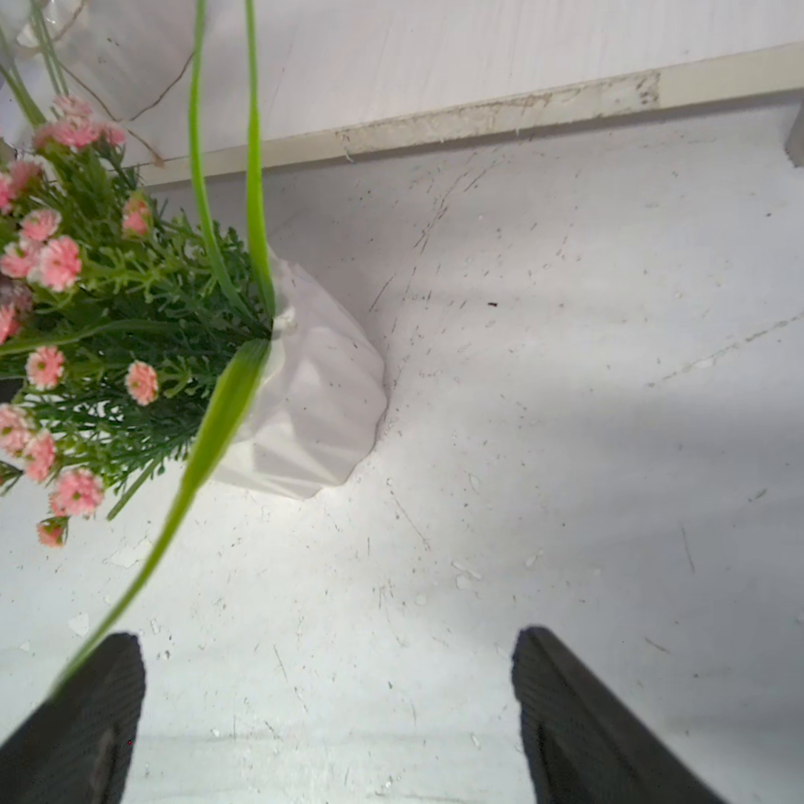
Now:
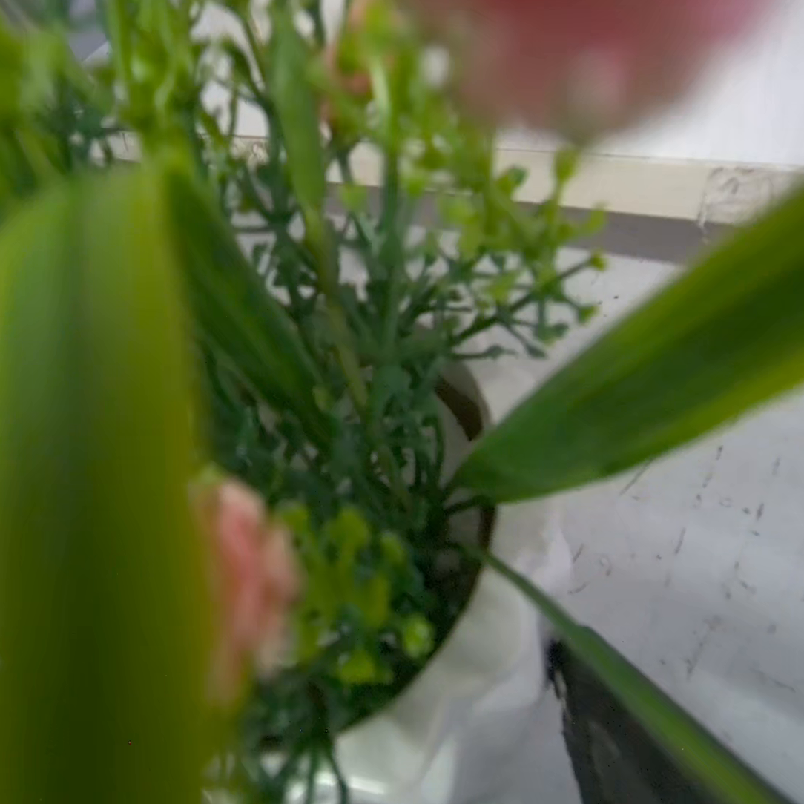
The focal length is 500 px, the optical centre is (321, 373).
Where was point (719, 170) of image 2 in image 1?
[337, 132]
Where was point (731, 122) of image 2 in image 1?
[341, 100]
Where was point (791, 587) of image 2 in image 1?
[438, 330]
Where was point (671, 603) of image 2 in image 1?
[389, 358]
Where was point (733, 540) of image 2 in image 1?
[416, 316]
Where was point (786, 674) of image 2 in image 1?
[432, 371]
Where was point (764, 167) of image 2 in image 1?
[352, 127]
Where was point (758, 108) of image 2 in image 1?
[353, 87]
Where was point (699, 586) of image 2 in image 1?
[401, 345]
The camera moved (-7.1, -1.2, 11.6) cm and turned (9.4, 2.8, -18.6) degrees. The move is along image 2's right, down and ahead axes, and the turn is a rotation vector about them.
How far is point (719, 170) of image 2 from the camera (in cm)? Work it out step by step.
In image 1: (337, 132)
Lens distortion: small, but non-square pixels can throw off triangulation
Depth by eye: about 11.5 cm
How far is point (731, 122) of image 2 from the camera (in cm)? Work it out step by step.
In image 1: (341, 100)
Lens distortion: small, but non-square pixels can throw off triangulation
Depth by eye: about 12.0 cm
